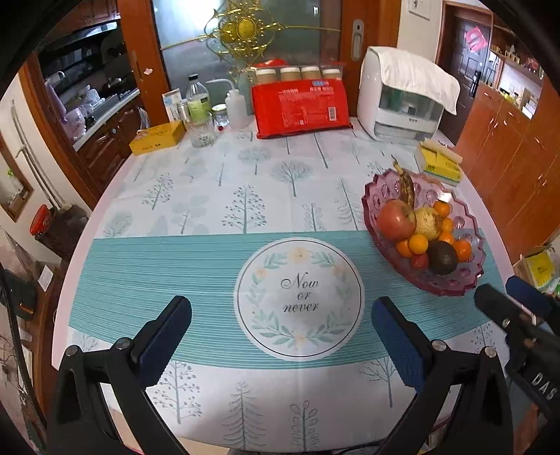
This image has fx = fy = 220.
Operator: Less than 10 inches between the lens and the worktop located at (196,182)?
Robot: No
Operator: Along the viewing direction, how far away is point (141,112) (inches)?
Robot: 54.4 inches
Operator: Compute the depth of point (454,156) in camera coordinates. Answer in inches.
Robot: 16.3 inches
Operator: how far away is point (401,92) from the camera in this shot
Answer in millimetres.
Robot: 419 millimetres
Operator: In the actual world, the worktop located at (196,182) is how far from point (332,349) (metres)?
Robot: 0.443 metres
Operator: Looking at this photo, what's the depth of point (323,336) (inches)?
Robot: 11.0 inches
